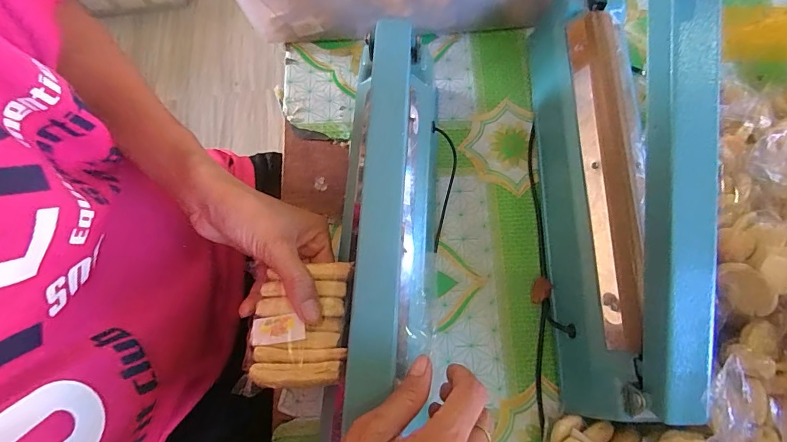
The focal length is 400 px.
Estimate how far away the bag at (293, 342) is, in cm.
27.8
